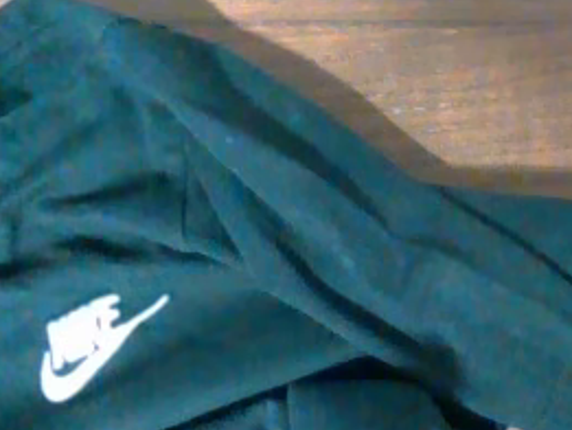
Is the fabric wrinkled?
Yes, it has several visible creases and folds.
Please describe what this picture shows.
A rumpled dark teal garment with a white printed mark lies on a brown wooden surface.
Find the real distance, not the image one, between the spot at pixel (233,132) and the spot at pixel (147,7). Use millimeters. Leave out the unit.
61
Give the 3D distance separating the spot at (163,218) and the logo at (99,341). Use millimeters. Leave out the unit.
46
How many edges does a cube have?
12 edges
how far is the spot at pixel (441,148) from the spot at pixel (97,152) in real life
Use millimeters. Leave out the unit.
111
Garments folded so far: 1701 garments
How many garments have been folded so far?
1701 garments
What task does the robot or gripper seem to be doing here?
It seems to be handling a piece of clothing, perhaps to fold or flatten it.
Depth estimate for the spot at (163,218), please. Use millimeters. Leave out the unit.
231
